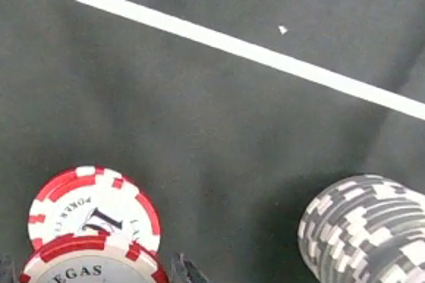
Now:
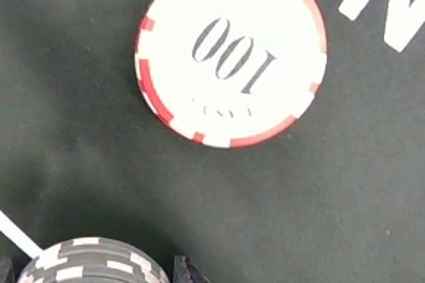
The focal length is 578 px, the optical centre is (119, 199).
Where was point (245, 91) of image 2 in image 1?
out of view
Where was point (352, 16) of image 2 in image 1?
out of view
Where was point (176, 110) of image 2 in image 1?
out of view
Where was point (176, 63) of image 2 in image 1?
out of view
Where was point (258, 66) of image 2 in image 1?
out of view
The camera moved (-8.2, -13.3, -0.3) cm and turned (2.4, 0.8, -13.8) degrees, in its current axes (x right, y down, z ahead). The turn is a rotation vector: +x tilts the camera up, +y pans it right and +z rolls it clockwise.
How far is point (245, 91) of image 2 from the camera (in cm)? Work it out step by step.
Match in image 1: out of view, so can't triangulate
Depth by eye ≈ 12.5 cm
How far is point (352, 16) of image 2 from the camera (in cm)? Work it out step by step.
Match in image 1: out of view, so can't triangulate
Depth by eye ≈ 12.7 cm
